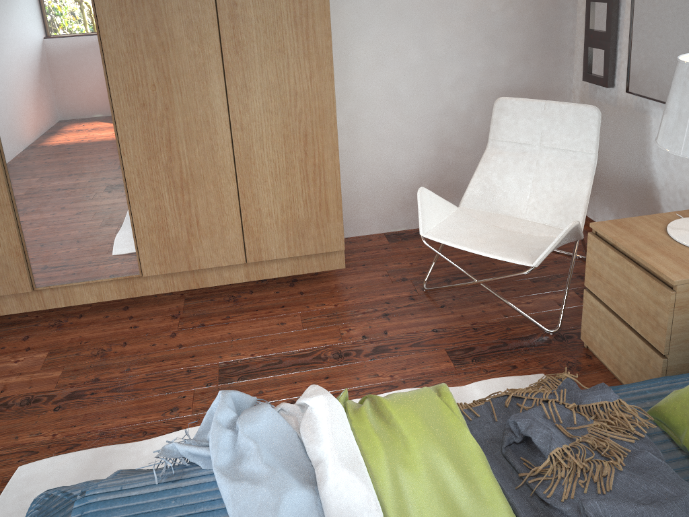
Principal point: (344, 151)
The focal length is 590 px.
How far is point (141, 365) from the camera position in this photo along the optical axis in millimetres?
2290

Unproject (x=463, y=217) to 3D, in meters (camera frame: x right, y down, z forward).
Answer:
(0.55, 0.30, 2.73)

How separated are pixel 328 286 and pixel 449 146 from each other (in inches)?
40.9

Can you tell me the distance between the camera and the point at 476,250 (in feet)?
7.74

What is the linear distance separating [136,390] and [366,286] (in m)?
1.09

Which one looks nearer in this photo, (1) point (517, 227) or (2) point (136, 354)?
(2) point (136, 354)

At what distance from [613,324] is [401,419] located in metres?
1.00

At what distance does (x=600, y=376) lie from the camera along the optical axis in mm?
2078

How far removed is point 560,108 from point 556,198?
16.1 inches

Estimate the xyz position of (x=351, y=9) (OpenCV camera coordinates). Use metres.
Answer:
(0.04, -0.71, 2.93)

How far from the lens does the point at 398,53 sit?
3.04m

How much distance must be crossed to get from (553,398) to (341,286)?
1.39 metres

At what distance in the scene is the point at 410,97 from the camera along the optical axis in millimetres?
3113

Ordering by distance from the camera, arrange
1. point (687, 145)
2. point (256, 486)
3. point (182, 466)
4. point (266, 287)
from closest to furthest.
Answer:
point (256, 486) → point (182, 466) → point (687, 145) → point (266, 287)

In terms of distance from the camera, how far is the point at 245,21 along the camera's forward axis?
228 cm

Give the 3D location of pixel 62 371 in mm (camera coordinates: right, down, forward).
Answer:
(-1094, 852, 2282)

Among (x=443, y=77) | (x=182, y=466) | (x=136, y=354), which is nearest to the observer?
(x=182, y=466)

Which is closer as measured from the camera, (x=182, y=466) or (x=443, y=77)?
(x=182, y=466)

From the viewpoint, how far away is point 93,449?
73.7 inches

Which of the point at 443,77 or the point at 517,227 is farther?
the point at 443,77

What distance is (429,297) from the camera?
264 centimetres

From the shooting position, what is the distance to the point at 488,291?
2656mm

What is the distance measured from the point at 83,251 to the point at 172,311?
0.48m
